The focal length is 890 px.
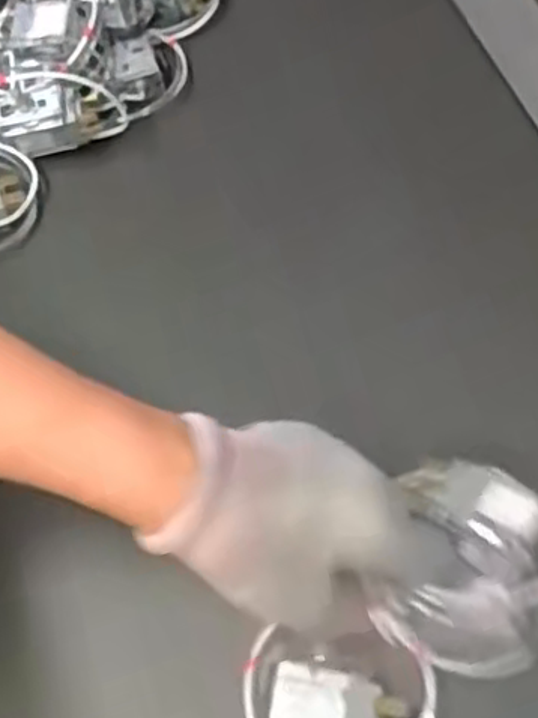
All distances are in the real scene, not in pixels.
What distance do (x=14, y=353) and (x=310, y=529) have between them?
0.132 m

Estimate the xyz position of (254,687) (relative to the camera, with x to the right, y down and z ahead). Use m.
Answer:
(-0.006, 0.137, 0.380)

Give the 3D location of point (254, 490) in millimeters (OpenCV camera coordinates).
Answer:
(-6, 49, 340)

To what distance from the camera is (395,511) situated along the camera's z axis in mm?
357

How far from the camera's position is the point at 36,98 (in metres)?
0.500

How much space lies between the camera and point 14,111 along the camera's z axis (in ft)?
1.651

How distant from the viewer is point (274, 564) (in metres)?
0.352

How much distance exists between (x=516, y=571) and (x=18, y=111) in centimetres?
36.0

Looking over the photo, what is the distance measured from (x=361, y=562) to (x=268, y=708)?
0.244ft

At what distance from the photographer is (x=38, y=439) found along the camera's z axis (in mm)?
332

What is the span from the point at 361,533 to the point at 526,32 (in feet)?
1.085

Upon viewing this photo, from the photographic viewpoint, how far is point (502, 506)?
38.5cm

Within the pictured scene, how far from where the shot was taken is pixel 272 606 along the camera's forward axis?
362 mm

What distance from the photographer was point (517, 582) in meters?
0.367

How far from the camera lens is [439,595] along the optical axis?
0.371 metres

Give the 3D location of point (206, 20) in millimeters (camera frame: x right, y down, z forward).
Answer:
(-43, -230, 595)

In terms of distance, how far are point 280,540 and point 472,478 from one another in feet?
0.329
